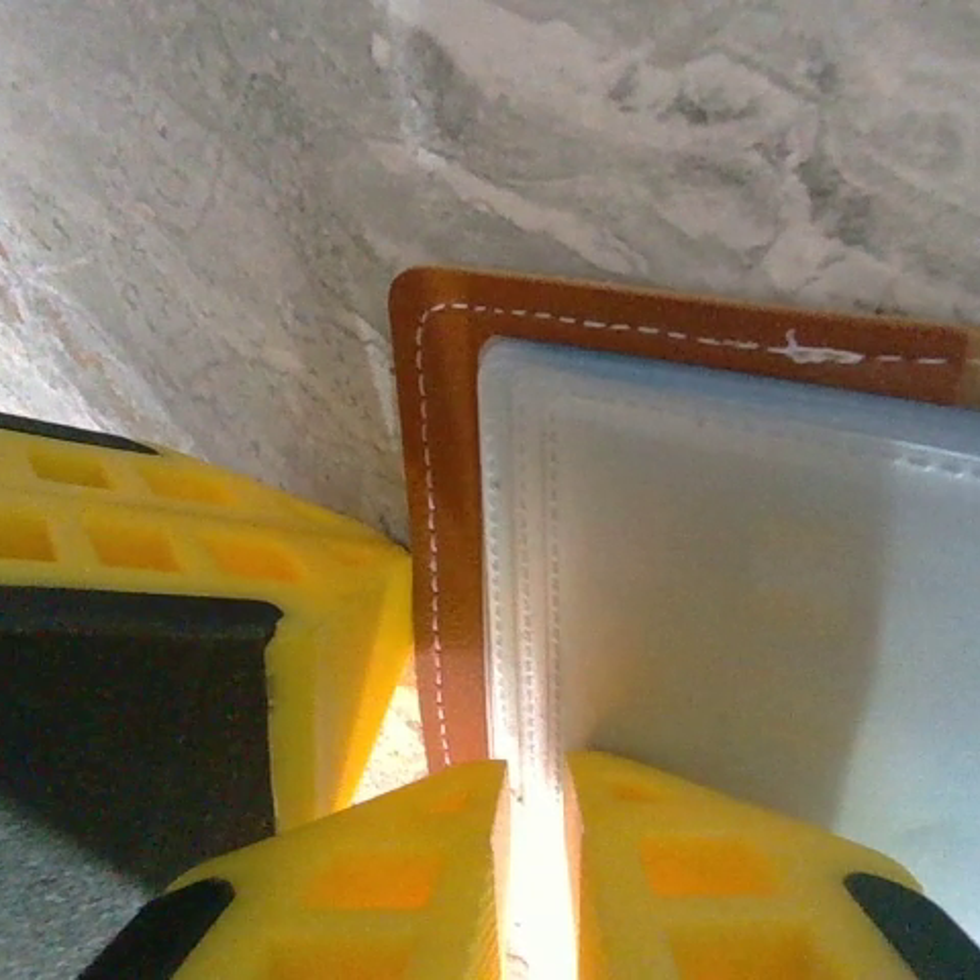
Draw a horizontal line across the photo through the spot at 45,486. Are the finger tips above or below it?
below

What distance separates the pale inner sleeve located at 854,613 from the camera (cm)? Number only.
7.1

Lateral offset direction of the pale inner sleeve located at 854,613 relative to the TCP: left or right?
right

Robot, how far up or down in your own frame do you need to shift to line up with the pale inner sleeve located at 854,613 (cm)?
3.2 up

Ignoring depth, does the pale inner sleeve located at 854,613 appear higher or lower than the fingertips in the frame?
higher

